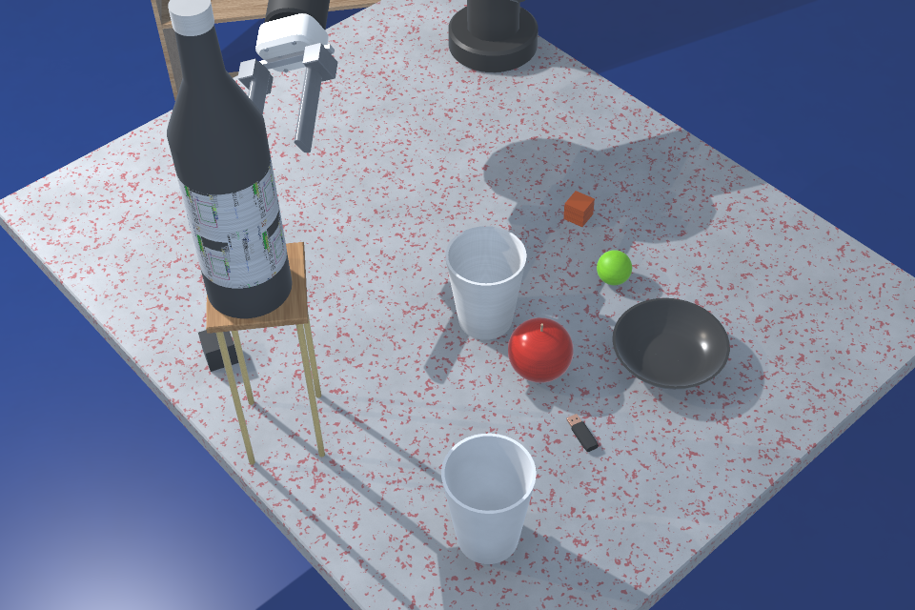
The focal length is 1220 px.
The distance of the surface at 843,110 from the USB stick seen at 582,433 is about 1.6 m.
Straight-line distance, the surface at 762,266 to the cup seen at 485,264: 0.3 m.
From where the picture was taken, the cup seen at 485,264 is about 1.3 m away.
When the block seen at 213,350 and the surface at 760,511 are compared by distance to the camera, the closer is the block seen at 213,350.
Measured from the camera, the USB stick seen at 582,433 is 1.2 m away.
